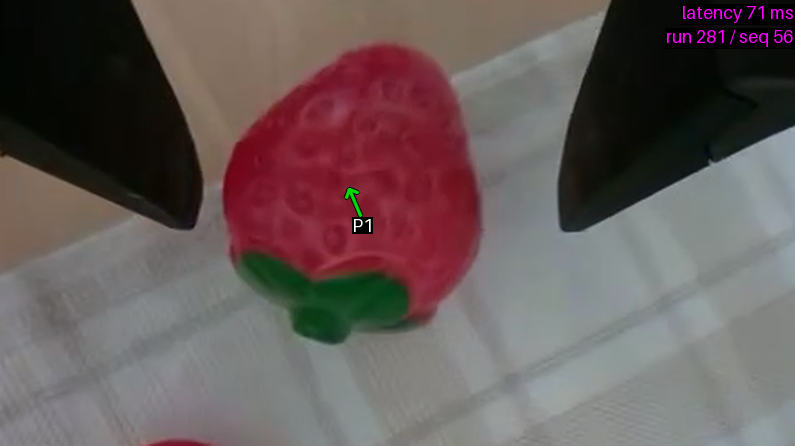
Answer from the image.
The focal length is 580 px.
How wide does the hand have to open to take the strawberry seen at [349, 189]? Around 37 mm across.
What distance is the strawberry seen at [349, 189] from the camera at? 78 mm or so.
